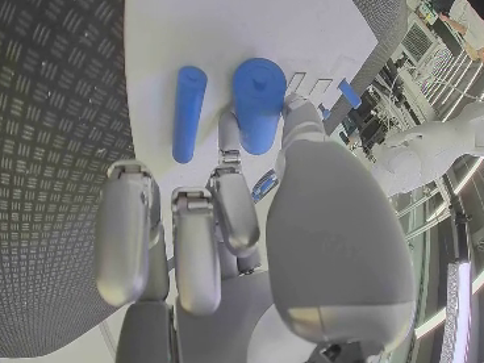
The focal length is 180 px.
Physically, the thinner blue rod @ (190,112) is about 5.0 cm in length.
